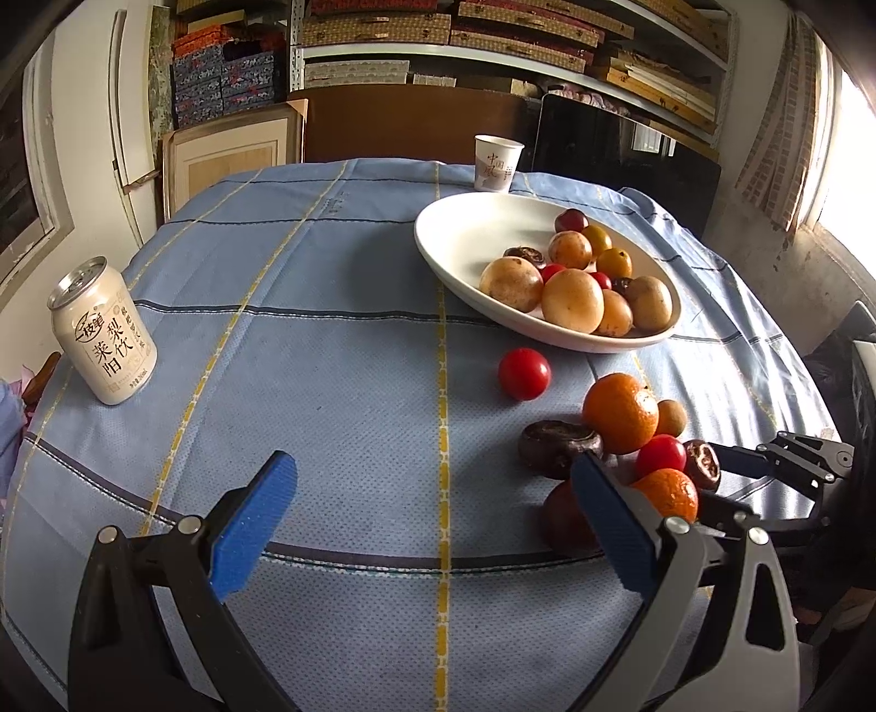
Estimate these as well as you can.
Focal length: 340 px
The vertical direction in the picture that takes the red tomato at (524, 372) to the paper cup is up.
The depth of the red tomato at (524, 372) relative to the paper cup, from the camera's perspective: closer.
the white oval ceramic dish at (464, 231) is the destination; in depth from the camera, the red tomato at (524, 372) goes farther
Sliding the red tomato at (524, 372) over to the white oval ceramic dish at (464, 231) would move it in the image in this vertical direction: up.
